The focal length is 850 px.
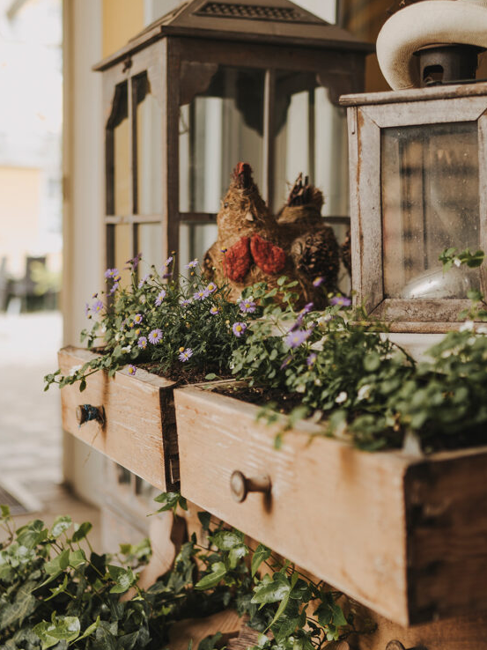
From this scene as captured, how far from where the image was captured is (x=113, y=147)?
2015mm

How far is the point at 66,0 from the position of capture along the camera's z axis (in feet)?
10.1

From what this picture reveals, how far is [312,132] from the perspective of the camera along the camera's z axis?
2.10m

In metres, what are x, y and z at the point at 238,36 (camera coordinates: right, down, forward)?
(-0.01, -0.55, 1.64)

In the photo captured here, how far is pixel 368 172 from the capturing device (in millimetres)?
1128

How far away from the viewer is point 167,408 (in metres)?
1.04

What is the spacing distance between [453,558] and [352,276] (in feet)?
1.83

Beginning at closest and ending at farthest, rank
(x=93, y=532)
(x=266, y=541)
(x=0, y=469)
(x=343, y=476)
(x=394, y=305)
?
1. (x=343, y=476)
2. (x=266, y=541)
3. (x=394, y=305)
4. (x=93, y=532)
5. (x=0, y=469)

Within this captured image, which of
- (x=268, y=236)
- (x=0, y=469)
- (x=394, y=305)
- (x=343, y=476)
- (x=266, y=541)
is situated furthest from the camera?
(x=0, y=469)

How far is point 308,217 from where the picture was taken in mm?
1525

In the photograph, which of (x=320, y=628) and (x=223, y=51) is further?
(x=223, y=51)

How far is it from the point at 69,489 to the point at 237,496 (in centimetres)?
281

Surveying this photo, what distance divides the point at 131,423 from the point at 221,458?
0.84 ft

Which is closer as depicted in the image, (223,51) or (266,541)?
(266,541)

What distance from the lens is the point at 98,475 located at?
3.14 meters

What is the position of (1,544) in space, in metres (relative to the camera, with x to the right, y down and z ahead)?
(-0.45, 0.41, 1.54)

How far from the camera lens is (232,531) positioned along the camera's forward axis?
52.1 inches

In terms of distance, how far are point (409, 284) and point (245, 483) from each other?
42 cm

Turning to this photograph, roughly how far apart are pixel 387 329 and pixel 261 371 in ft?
0.54

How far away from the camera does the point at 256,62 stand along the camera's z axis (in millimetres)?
1685

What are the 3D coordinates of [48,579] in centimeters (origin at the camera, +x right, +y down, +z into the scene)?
(-32, 42, 138)

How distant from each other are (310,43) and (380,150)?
0.66 m

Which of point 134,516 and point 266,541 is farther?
point 134,516
